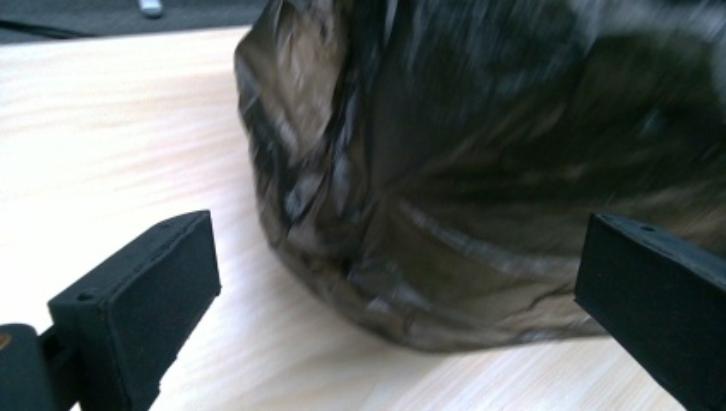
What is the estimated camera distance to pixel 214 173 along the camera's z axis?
0.272 m

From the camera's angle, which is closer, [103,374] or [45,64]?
[103,374]

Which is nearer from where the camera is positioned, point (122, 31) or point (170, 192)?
point (170, 192)

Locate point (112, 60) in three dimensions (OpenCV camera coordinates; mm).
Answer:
(-216, -125, 318)

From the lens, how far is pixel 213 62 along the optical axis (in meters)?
0.346

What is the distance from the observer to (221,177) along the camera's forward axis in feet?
0.890

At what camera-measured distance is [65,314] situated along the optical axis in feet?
0.189

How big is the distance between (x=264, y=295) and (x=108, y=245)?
98mm

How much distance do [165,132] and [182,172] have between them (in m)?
0.043

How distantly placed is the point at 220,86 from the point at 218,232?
0.152 metres

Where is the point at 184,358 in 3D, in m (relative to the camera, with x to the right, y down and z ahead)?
(-0.095, 0.082, 0.197)

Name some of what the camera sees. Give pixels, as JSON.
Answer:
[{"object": "bag", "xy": [478, 172]}]

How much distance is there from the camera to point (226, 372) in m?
0.198

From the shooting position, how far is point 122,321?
0.062m

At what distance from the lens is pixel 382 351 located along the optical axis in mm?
224

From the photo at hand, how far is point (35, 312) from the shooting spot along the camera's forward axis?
0.194m

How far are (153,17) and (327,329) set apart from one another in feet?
5.459

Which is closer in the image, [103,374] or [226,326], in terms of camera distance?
[103,374]
